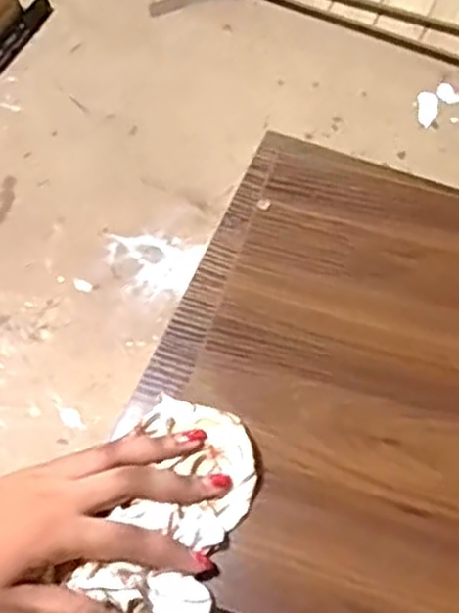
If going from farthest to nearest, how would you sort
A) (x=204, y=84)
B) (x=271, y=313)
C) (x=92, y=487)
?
(x=204, y=84) → (x=271, y=313) → (x=92, y=487)

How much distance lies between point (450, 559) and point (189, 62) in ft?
1.546

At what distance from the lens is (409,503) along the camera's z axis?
0.455m

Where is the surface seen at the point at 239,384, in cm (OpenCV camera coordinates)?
(0.7, 5.2, 49.4)

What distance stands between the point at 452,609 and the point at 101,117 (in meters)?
0.479

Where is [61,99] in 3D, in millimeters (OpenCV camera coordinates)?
(-150, -185, 664)

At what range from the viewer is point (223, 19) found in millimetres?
684

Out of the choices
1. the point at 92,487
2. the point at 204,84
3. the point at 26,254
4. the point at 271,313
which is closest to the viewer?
the point at 92,487

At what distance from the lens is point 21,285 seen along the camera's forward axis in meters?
0.582

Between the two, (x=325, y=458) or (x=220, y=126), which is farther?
(x=220, y=126)

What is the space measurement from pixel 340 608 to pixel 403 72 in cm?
44.8

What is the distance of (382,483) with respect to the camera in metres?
0.460

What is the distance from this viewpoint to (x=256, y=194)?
562 mm

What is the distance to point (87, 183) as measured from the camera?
2.039 feet

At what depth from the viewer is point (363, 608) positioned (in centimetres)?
43.6

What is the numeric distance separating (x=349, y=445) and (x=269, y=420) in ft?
0.177

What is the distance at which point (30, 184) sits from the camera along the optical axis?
2.059 feet

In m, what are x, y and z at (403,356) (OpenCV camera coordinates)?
(0.117, 0.034, 0.489)

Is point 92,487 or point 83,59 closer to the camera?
point 92,487

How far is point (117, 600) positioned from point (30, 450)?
146mm

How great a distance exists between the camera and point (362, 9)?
0.651 m

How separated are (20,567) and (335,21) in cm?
52.1
